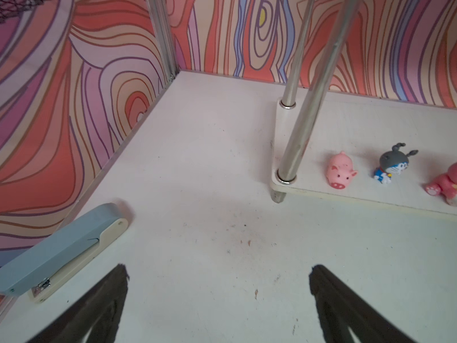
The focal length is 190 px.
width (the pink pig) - 0.042 m.
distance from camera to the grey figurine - 0.247 m.
